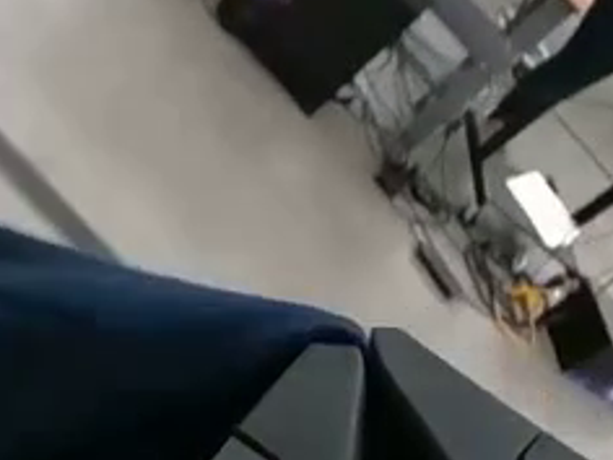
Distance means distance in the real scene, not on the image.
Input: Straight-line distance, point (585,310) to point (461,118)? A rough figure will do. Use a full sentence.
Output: From point (585,310) to point (461,118) it is 0.8 m.
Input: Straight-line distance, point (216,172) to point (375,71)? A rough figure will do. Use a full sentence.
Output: From point (216,172) to point (375,71) it is 0.9 m.
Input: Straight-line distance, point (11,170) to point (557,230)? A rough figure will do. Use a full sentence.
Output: From point (11,170) to point (557,230) it is 1.9 m.
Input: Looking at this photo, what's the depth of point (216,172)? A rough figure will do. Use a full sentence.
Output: The photo places point (216,172) at a depth of 2.2 m.
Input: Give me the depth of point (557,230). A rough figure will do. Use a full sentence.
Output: The distance between the lens and point (557,230) is 2.9 m.
